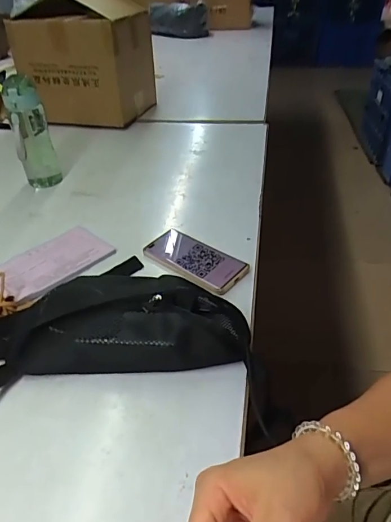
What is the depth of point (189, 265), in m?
0.639
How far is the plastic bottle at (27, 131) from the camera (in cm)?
83.3
